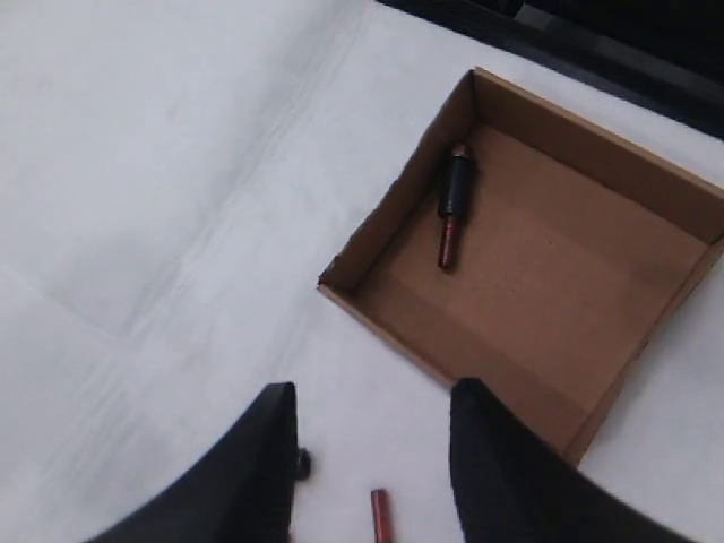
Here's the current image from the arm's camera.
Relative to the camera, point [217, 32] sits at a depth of sixteen inches.
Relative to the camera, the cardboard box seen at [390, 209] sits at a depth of thirteen inches.
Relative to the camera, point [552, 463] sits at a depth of three inches.
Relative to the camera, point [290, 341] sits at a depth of fourteen inches.
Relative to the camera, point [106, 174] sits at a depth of sixteen inches.
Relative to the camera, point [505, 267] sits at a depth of thirteen inches.
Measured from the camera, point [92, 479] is fourteen inches away.
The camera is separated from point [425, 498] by twelve inches.
